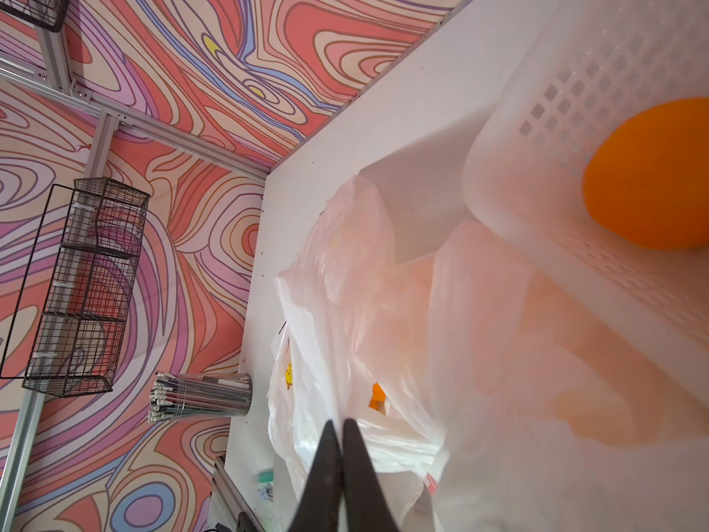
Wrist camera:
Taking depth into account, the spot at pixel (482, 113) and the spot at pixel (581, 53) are one hundred fifty-two millimetres apart.
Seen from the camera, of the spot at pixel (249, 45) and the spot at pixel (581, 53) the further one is the spot at pixel (249, 45).
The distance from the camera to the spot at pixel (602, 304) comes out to one hundred thirty-four millimetres.
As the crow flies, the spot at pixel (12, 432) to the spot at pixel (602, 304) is eight hundred eighty-three millimetres.
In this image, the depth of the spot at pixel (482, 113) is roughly three hundred thirty millimetres.
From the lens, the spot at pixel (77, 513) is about five hundred sixty-eight millimetres away.
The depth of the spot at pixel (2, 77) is five hundred fifty-eight millimetres.
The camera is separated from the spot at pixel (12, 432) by five hundred twenty millimetres.
